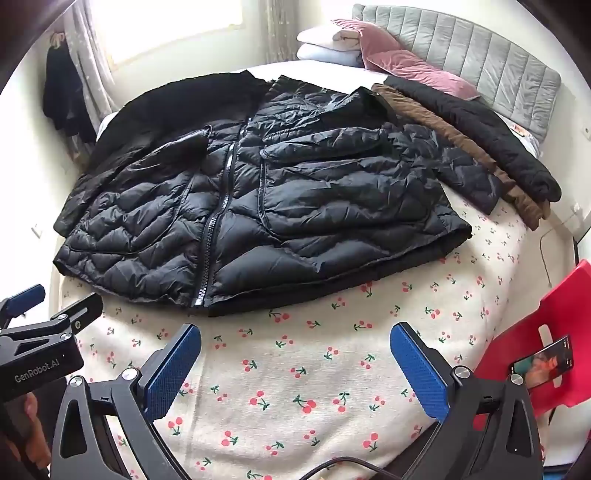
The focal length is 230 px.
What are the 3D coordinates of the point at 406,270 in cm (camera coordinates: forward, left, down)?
(22.8, -12.0, 1.5)

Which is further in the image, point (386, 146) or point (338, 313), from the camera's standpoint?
point (386, 146)

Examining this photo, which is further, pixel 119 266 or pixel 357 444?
pixel 119 266

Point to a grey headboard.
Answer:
(480, 55)

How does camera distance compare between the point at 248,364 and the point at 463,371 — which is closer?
the point at 463,371

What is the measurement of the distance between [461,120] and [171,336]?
2.146 ft

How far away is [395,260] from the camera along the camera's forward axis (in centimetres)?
22.2

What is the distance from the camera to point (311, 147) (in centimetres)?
28.0

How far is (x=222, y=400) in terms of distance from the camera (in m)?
0.152

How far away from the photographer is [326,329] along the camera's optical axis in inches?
7.64

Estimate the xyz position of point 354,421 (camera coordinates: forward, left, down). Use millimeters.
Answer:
(142, -46, 131)

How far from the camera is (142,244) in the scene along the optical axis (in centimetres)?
22.0

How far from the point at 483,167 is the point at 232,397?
0.540m

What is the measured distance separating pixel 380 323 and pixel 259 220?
0.157 metres

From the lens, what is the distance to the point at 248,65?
1067 millimetres

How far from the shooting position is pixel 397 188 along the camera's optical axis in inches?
9.39

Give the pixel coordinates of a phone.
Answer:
[543, 362]

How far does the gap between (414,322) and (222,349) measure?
0.591 ft

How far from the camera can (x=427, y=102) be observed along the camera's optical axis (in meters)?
0.412
